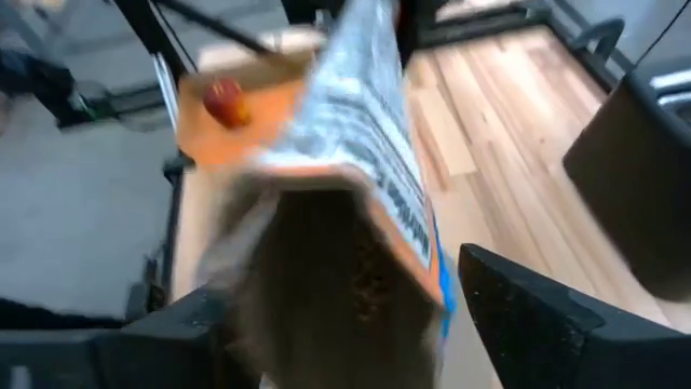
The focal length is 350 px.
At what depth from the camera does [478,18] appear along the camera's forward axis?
28.46 inches

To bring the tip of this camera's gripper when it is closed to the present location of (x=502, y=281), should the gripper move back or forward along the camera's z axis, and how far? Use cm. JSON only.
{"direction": "back", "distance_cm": 2.9}

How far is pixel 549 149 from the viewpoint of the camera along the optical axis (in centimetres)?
53.2

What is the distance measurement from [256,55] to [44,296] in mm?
1503

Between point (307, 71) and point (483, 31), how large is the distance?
1.197ft

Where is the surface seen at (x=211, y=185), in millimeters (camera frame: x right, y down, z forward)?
(-221, -20, 585)

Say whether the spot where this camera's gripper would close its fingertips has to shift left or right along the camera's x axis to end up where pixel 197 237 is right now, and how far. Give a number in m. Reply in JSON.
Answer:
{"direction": "left", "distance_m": 0.233}

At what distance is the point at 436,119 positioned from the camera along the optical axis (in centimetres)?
59.7

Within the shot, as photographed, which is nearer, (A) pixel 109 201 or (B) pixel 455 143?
(B) pixel 455 143

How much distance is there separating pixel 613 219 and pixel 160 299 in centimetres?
58.9

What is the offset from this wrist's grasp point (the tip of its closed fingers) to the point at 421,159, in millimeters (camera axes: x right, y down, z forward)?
(116, -78, 445)

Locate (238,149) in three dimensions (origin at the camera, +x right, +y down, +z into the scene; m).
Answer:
(-0.178, -0.081, 0.594)

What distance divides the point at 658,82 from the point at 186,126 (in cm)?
64.8

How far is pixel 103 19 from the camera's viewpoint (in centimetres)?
275.7

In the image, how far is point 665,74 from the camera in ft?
1.22

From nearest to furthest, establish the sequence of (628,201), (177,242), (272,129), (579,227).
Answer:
1. (628,201)
2. (579,227)
3. (177,242)
4. (272,129)

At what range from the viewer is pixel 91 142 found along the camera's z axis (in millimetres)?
1954

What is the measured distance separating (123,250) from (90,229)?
0.25 metres

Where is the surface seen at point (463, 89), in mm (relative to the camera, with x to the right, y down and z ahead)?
(221, -196, 629)

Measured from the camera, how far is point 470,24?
0.72 metres

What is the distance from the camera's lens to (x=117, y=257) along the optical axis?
1.50 m

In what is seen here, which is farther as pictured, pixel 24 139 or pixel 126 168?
pixel 24 139

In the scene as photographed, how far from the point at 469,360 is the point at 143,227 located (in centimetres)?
158.5

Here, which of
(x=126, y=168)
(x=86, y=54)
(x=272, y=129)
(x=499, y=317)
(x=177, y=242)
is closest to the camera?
(x=499, y=317)

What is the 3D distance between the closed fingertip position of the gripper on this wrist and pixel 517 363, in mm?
47

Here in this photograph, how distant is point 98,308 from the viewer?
54.22 inches

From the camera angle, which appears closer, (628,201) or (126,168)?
(628,201)
